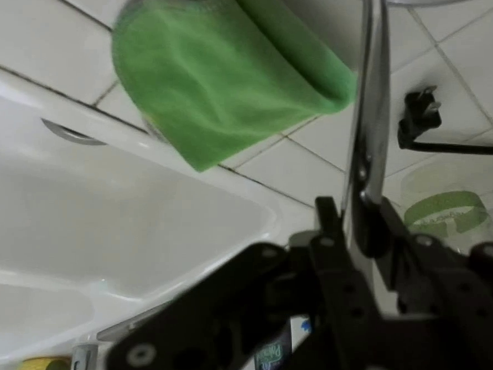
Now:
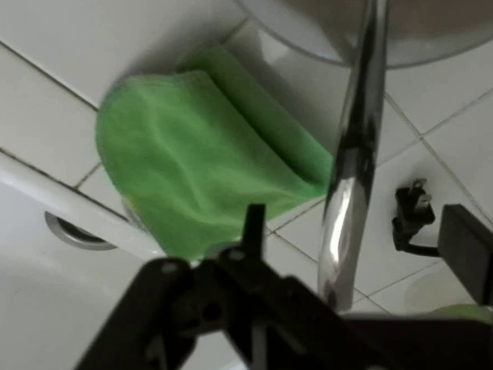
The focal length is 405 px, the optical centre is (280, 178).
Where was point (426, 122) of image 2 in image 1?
[443, 29]
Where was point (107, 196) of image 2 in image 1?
[126, 112]
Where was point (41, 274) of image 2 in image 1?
[45, 169]
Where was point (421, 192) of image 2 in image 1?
[430, 99]
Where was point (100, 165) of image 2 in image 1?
[117, 84]
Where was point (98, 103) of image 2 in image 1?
[112, 24]
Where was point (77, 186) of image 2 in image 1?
[95, 104]
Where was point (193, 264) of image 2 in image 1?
[210, 168]
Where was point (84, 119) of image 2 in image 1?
[95, 39]
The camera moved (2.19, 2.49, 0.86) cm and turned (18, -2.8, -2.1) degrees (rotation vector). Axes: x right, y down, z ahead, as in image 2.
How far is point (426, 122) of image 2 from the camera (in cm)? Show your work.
Match in image 1: (443, 29)
Lens distortion: small
With the camera's turn undone = (443, 29) rotated by (-18, 2.8, 2.1) degrees = (459, 167)
Disparity in y = 167 − 122 = 45 px
Pixels from centre = 167 − 178 = -11 px
Depth = (focal length × move down − pixels from centre × move ahead) ÷ disparity = (405 × 2.49 − (-11) × 0.86) ÷ 45 = (1008.45 − (-9.46)) ÷ 45 = 1017.91 ÷ 45 = 22.6 cm
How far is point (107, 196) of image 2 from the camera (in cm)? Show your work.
Match in image 1: (126, 112)
Lens distortion: small
With the camera's turn undone = (126, 112) rotated by (-18, 2.8, 2.1) degrees = (149, 235)
Disparity in x = 149 − 107 = 42 px
Pixels from centre = 149 − 280 = -131 px
Depth = (focal length × move right − pixels from centre × move ahead) ÷ disparity = (405 × 2.19 − (-131) × 0.86) ÷ 42 = (886.95 − (-112.66)) ÷ 42 = 999.61 ÷ 42 = 23.8 cm
